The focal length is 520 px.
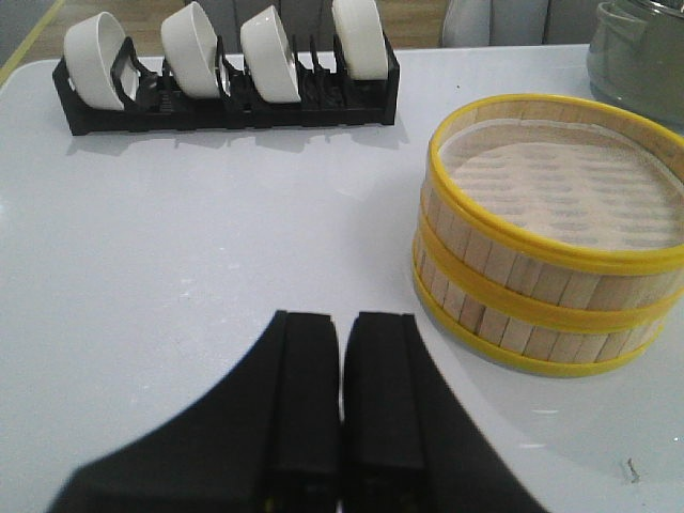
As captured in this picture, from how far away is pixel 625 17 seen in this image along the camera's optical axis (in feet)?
2.158

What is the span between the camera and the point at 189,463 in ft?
0.221

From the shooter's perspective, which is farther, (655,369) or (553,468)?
(655,369)

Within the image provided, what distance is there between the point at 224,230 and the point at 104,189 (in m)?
0.153

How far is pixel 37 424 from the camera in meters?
0.372

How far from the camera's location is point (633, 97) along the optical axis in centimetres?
69.2

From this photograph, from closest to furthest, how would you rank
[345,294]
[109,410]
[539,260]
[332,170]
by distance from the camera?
[539,260] → [109,410] → [345,294] → [332,170]

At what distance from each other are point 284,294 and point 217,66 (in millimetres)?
341

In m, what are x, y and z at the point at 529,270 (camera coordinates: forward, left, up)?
(0.353, -0.125, -0.026)

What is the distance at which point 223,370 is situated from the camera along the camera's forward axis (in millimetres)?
407

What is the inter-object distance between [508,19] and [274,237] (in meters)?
0.735

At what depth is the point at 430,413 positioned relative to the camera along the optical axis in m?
0.084

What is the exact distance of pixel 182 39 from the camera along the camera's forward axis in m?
0.612

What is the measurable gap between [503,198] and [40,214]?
1.491 ft

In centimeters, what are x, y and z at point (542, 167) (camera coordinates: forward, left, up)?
(45.7, -17.3, 5.7)

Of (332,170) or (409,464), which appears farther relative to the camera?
(332,170)

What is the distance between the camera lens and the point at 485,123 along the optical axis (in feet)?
1.525

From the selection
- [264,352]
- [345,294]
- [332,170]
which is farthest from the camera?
[332,170]

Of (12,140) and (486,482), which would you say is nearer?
(486,482)

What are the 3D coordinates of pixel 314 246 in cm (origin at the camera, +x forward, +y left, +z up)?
(51.6, 2.8, -1.3)

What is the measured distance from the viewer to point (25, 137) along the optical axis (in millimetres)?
643

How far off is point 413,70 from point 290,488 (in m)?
0.802

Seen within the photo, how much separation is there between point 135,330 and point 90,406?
0.069m
